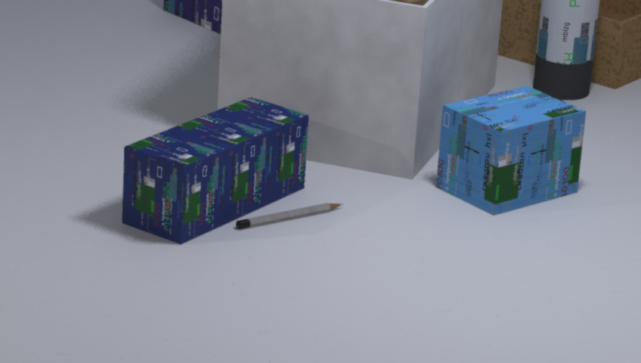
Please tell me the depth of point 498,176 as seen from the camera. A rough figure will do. around 2.0 m
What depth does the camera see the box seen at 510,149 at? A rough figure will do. around 2.0 m
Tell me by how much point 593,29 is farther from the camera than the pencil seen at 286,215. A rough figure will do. around 0.3 m
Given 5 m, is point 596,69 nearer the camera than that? yes
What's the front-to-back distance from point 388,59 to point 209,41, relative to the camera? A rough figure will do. around 0.4 m
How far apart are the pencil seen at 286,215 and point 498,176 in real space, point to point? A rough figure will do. around 0.2 m
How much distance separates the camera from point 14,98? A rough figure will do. around 2.3 m
